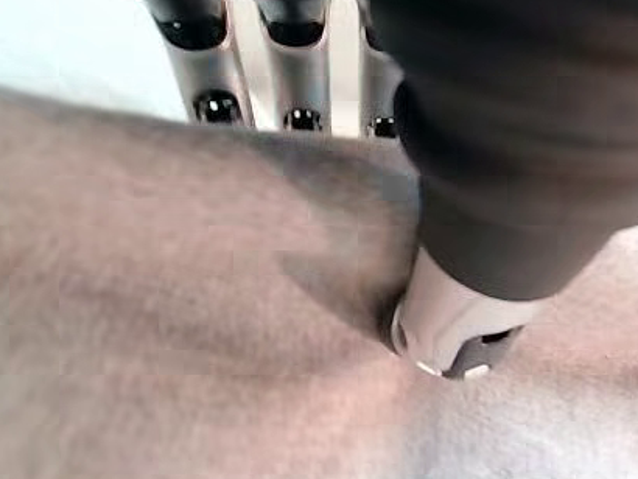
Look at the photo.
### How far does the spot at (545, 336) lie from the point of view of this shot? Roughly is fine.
11 cm.

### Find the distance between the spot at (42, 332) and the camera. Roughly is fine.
11 cm.

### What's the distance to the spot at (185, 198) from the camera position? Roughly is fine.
11 cm.

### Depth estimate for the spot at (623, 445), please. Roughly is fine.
10 cm.

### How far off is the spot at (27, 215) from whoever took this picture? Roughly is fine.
11 cm.

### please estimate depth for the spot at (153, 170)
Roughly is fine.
11 cm.

